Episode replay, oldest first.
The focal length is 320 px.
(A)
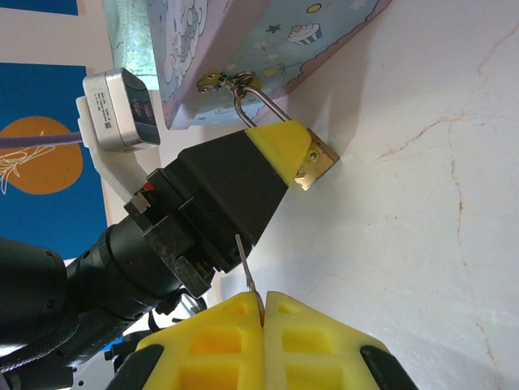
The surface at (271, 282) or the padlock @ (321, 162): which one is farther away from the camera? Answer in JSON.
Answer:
{"result": "surface at (271, 282)"}
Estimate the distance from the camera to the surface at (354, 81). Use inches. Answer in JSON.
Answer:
{"result_in": 6.6}
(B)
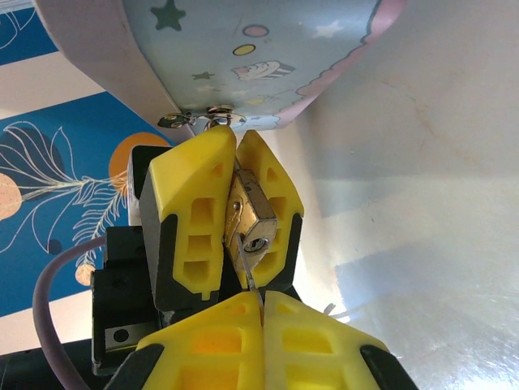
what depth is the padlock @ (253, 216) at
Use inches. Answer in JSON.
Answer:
{"result_in": 4.0}
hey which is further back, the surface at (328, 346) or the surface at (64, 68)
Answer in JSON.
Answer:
{"result": "surface at (64, 68)"}
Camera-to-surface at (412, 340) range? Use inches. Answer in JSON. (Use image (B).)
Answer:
{"result_in": 6.3}
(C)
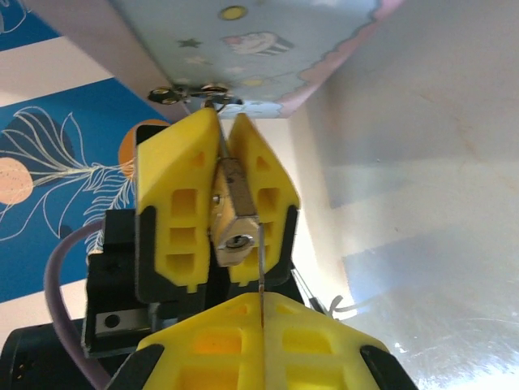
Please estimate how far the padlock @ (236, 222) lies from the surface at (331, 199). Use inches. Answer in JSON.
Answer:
{"result_in": 7.3}
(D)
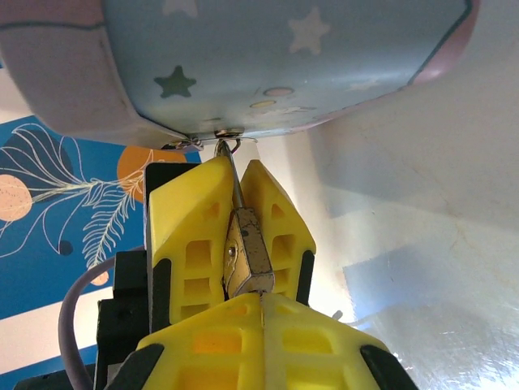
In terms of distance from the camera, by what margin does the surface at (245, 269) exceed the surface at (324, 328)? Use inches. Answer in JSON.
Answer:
{"result_in": 0.9}
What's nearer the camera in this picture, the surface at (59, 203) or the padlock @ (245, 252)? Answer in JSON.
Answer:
{"result": "padlock @ (245, 252)"}
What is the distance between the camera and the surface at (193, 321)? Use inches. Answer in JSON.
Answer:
{"result_in": 2.9}
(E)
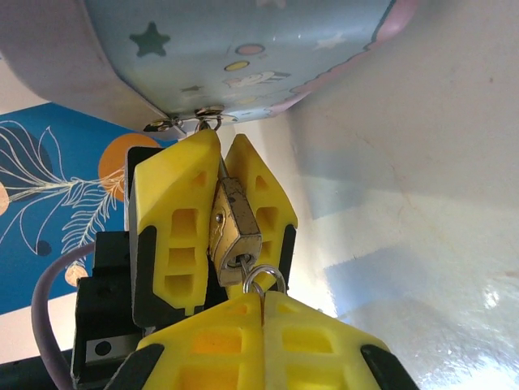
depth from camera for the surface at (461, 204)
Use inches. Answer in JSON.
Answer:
{"result_in": 3.1}
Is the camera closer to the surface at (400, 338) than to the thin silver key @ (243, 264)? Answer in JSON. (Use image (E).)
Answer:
{"result": false}
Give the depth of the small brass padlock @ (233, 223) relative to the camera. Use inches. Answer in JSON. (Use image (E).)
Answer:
{"result_in": 3.8}
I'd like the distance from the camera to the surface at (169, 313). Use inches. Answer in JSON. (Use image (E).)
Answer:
{"result_in": 4.5}
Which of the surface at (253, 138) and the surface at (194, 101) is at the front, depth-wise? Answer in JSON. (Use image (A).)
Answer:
{"result": "surface at (253, 138)"}
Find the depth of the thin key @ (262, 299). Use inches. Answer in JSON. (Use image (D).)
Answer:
{"result_in": 3.4}
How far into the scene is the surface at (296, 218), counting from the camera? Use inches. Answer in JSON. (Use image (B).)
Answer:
{"result_in": 5.3}
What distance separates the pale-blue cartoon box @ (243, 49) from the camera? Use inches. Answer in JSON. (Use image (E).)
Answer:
{"result_in": 2.7}
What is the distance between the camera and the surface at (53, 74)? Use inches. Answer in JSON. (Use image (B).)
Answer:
{"result_in": 27.1}
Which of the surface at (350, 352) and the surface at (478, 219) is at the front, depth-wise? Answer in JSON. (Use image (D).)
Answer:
{"result": "surface at (350, 352)"}
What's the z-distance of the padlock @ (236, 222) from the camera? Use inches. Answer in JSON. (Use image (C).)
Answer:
{"result_in": 3.8}
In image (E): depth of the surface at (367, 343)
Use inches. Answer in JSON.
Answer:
{"result_in": 2.5}
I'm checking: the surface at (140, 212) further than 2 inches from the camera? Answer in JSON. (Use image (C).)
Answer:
{"result": true}
